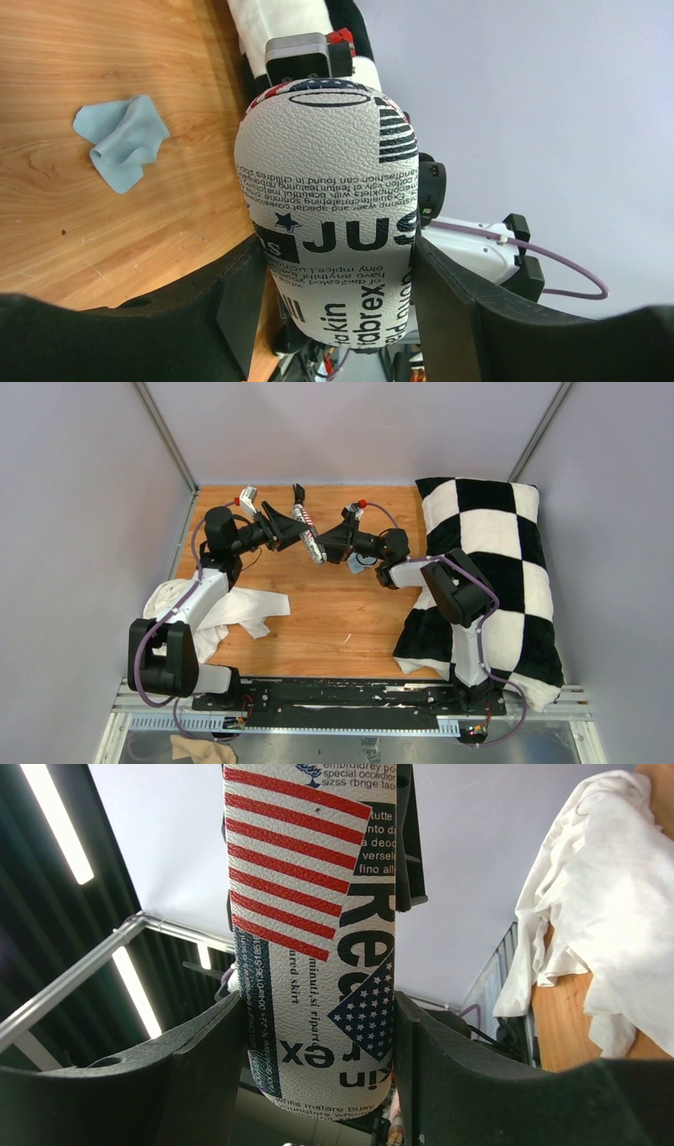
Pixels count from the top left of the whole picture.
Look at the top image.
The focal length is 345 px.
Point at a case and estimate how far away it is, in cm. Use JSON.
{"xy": [334, 208], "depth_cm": 10.9}
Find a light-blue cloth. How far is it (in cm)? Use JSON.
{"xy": [120, 142], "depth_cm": 33.3}
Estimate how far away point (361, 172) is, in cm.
10.4
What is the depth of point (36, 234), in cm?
26.7
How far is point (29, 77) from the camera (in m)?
0.28
